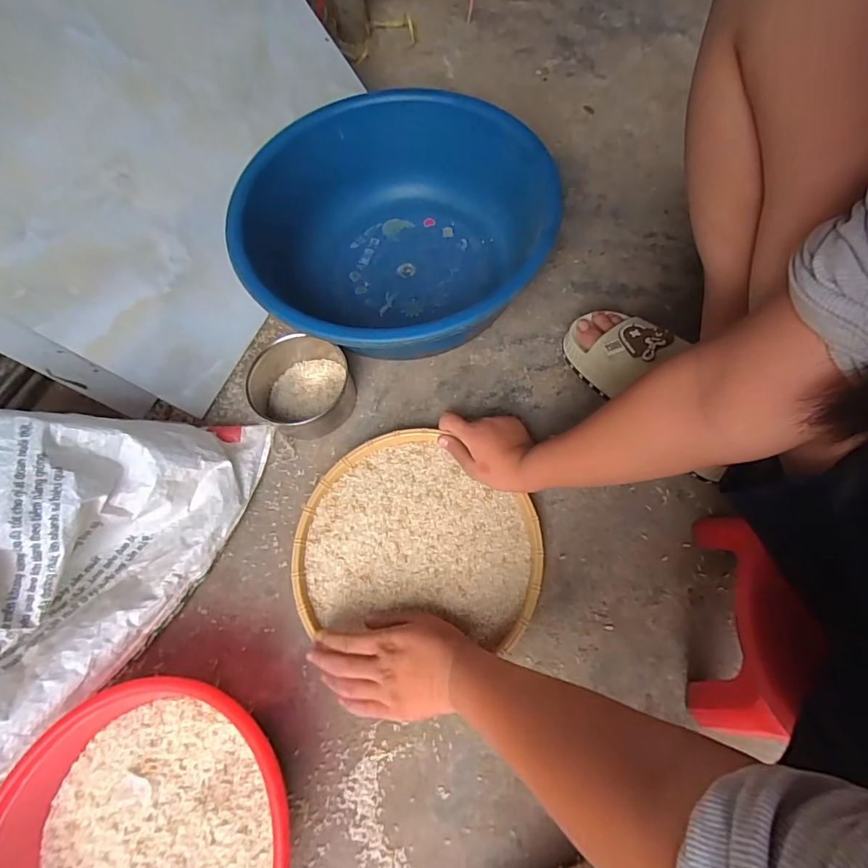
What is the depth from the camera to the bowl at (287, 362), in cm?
60.7
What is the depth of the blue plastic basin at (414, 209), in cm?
63.9
